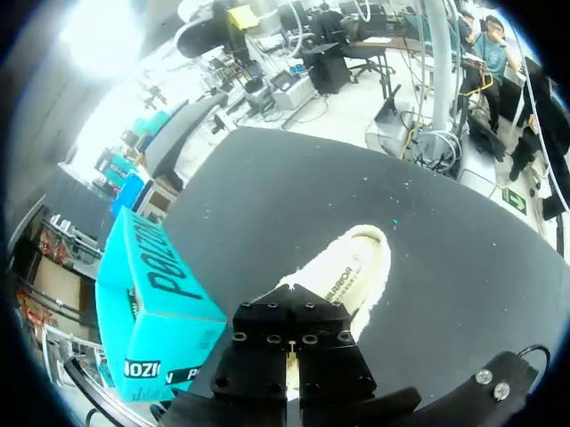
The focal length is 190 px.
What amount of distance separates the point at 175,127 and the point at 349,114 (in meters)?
1.520

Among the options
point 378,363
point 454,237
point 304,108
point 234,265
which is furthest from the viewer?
point 304,108

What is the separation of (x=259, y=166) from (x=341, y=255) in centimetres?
28.4

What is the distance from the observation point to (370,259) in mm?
191

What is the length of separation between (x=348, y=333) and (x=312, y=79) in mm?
2313

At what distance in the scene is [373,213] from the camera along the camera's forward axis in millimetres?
253

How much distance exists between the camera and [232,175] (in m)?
0.426

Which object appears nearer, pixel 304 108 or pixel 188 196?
pixel 188 196

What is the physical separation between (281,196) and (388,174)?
18.8 cm

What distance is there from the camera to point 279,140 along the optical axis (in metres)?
0.418

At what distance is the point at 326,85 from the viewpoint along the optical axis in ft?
5.560

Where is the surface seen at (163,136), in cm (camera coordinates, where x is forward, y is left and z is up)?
(123.4, 114.4, 74.3)

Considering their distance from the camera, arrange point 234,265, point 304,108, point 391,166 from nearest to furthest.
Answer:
point 391,166
point 234,265
point 304,108

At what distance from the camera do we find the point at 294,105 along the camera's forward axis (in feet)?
5.407

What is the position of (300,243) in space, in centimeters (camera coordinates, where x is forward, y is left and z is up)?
(28.0, -1.1, -3.4)

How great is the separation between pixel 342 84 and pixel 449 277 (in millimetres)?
2349

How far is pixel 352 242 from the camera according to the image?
8.07 inches

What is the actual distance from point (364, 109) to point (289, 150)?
1539mm

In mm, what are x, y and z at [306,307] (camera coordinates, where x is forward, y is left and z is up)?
(89, -7, -44)

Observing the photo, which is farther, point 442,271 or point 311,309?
point 442,271

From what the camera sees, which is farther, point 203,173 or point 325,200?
point 203,173

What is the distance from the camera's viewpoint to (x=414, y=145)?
0.769 m

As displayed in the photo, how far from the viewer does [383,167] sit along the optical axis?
0.277 metres
